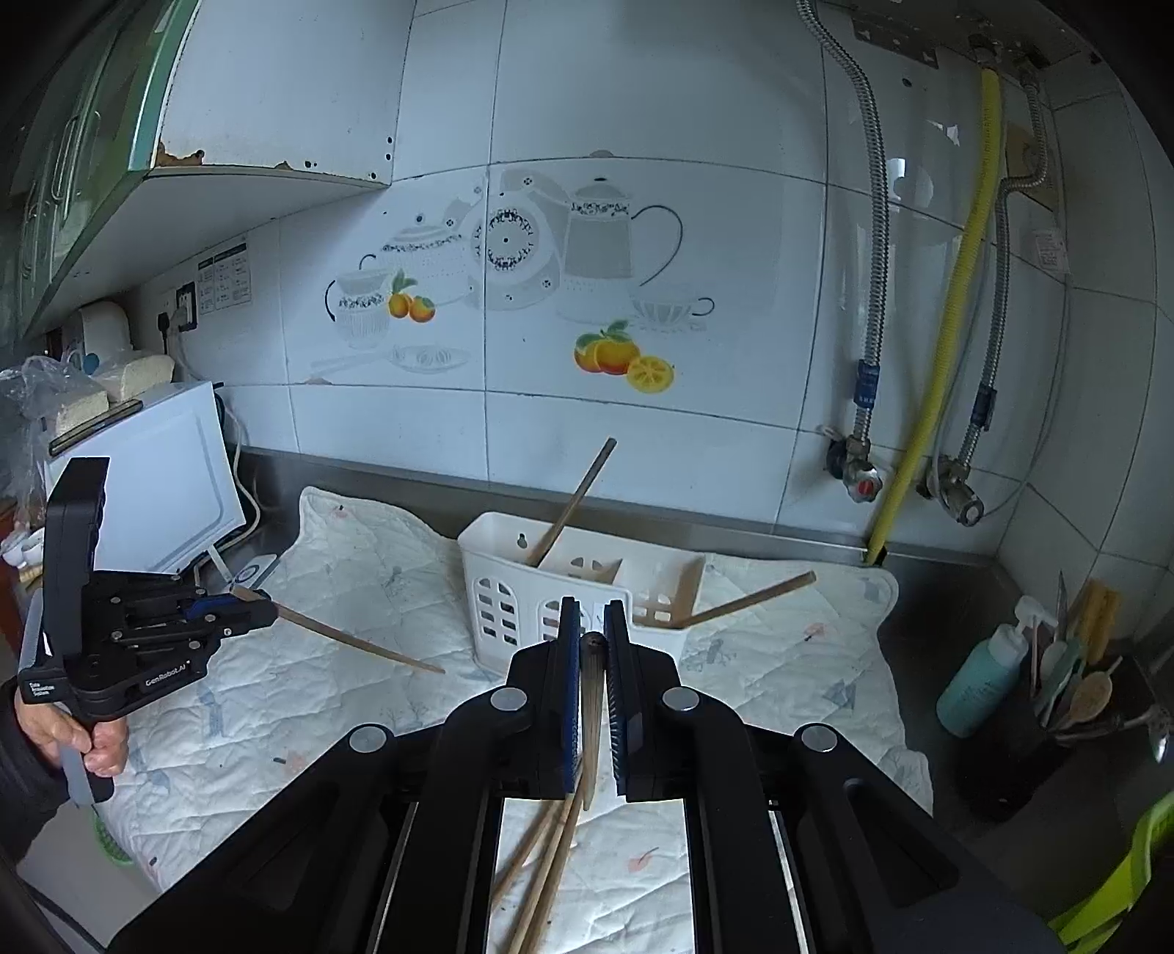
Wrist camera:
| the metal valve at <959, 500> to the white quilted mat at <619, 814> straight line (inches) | 16.5 |
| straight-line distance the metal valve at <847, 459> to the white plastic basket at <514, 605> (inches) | 13.1 |
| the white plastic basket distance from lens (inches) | 14.1 |
